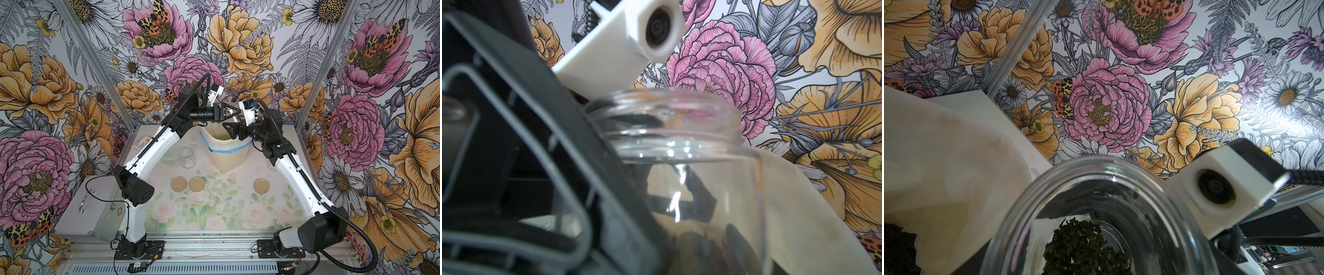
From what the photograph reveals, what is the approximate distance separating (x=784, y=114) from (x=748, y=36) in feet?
0.594

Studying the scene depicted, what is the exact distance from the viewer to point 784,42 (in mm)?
299

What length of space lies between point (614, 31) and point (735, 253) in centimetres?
13.5

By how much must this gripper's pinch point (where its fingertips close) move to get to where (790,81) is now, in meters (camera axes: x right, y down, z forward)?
(0.273, -0.172, 0.223)

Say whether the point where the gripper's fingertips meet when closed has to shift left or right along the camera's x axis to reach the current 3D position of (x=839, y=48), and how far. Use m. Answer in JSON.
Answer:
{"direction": "right", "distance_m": 0.301}

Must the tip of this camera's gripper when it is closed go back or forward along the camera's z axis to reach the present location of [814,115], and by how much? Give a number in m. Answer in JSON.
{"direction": "forward", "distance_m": 0.220}

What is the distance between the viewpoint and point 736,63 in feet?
1.224

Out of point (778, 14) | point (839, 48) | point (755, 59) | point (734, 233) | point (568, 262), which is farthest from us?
point (755, 59)

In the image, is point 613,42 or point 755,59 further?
point 755,59

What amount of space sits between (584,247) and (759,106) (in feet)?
1.465

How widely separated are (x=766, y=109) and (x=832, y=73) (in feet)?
0.381

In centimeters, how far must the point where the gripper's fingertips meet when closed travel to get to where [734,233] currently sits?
12.1

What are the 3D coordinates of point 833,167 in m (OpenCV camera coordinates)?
(0.379, 0.048, 0.331)

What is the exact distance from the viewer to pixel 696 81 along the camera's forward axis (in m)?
0.470

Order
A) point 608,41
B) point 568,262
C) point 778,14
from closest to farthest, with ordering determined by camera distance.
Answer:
point 568,262, point 608,41, point 778,14

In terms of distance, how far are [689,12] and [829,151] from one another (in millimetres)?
437

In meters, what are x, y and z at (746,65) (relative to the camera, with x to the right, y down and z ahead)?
(0.208, -0.170, 0.361)

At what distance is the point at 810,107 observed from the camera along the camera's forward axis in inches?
12.39

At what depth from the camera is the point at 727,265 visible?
12.5 centimetres

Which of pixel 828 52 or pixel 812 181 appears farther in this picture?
pixel 812 181

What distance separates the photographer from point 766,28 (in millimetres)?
309

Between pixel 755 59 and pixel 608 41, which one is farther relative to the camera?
pixel 755 59

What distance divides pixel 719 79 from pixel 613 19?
0.392 meters

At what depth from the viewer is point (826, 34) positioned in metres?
0.261

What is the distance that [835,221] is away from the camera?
166 millimetres

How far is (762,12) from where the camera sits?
0.303m

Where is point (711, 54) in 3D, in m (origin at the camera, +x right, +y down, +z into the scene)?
(0.140, -0.219, 0.405)
